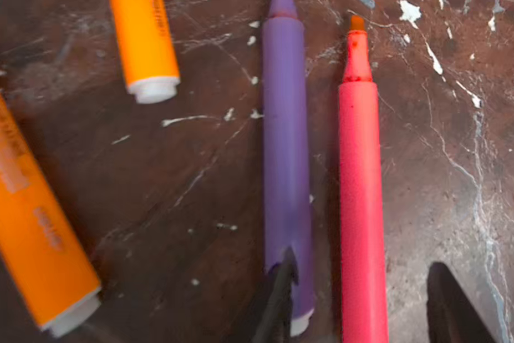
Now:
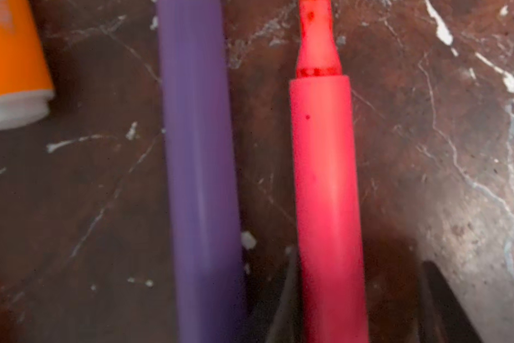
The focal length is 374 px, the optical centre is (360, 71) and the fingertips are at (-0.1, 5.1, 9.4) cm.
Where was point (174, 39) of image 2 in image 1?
[278, 52]
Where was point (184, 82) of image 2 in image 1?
[284, 79]
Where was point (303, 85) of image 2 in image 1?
[348, 86]
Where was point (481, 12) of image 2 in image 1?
[459, 56]
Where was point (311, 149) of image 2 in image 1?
[353, 128]
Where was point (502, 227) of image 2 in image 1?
[472, 194]
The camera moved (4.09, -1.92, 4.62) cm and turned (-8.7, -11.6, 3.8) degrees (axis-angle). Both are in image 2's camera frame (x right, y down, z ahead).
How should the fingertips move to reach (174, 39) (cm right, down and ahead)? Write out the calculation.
Same point in image 1: (278, 52)
Lens distortion: small
Without the rotation = (278, 52) rotated by (8.7, 11.6, -3.8) degrees = (351, -2)
Disparity in x = 351 − 174 = 177 px
Pixels from centre = 351 − 360 = -9 px
Depth = (focal length × move right − pixels from centre × move ahead) / disparity = (374 × 4.09 − (-9) × 4.62) / 177 = (1529.66 − (-41.58)) / 177 = 1571.24 / 177 = 8.9 cm
Right of the camera = (x − centre x) × depth / focal length = (174 − 360) × 8.9 / 374 = -4.4 cm
Down from the camera = (y − centre y) × depth / focal length = (39 − 71) × 8.9 / 374 = -0.8 cm
Offset = (right, down, depth) − fingertips = (-4.4, -0.8, 8.9) − (-0.1, 5.1, 9.4) = (-4.3, -5.9, -0.5) cm
Between the fingers? no
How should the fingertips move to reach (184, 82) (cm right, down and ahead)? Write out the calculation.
Same point in image 1: (284, 79)
Lens distortion: small
Without the rotation = (284, 79) rotated by (8.7, 11.6, -3.8) degrees = (359, 25)
Disparity in x = 359 − 184 = 175 px
Pixels from centre = 359 − 360 = -1 px
Depth = (focal length × move right − pixels from centre × move ahead) / disparity = (374 × 4.09 − (-1) × 4.62) / 175 = (1529.66 − (-4.62)) / 175 = 1534.28 / 175 = 8.8 cm
Right of the camera = (x − centre x) × depth / focal length = (184 − 360) × 8.8 / 374 = -4.1 cm
Down from the camera = (y − centre y) × depth / focal length = (82 − 71) × 8.8 / 374 = 0.3 cm
Offset = (right, down, depth) − fingertips = (-4.1, 0.3, 8.8) − (-0.1, 5.1, 9.4) = (-4.0, -4.8, -0.6) cm
Between the fingers? no
